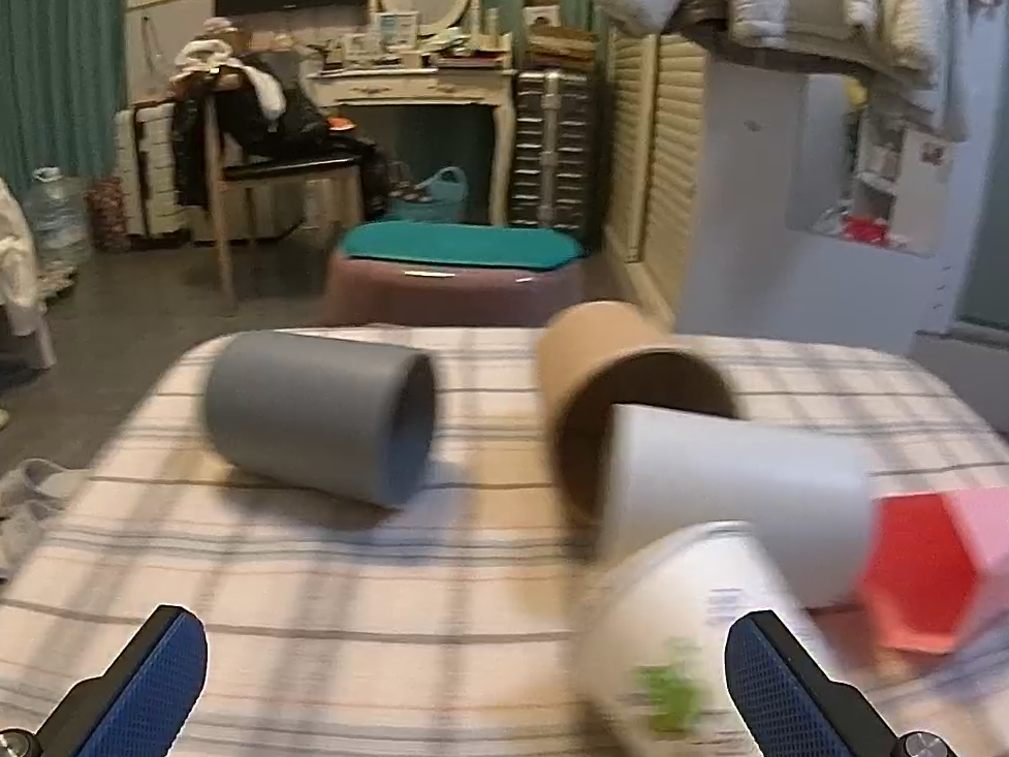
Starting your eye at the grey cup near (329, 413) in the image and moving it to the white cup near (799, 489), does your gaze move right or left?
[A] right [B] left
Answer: [A] right
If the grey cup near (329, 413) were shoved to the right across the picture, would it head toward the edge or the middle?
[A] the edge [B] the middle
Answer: [B] the middle
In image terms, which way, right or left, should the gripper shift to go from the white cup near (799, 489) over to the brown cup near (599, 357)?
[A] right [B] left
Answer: [B] left
